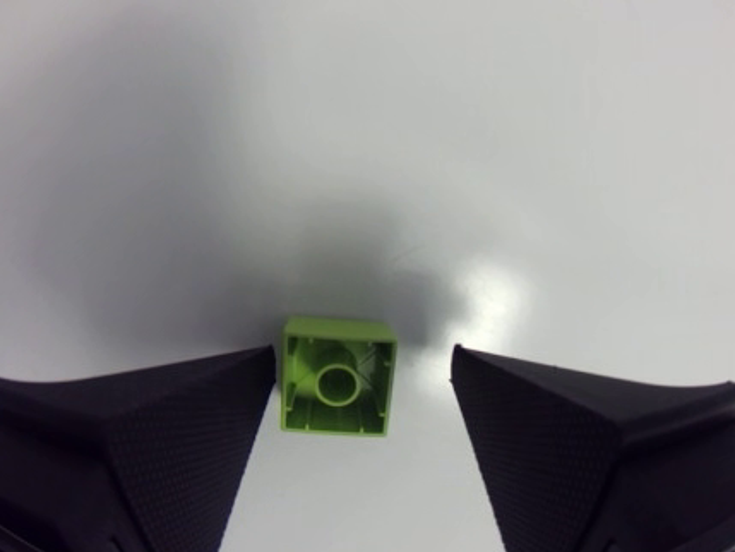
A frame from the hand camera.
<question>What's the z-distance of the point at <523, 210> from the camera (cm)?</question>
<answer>Estimated at 12.8 cm.</answer>
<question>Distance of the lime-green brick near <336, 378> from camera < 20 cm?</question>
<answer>yes</answer>
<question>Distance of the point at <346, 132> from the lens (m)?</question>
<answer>Close to 0.120 m.</answer>
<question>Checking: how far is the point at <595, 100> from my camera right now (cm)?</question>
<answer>It's about 12.5 cm away.</answer>
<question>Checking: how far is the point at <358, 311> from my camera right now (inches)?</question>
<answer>Close to 5.0 in.</answer>
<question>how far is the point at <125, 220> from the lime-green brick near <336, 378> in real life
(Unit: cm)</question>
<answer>Just about 9.0 cm.</answer>
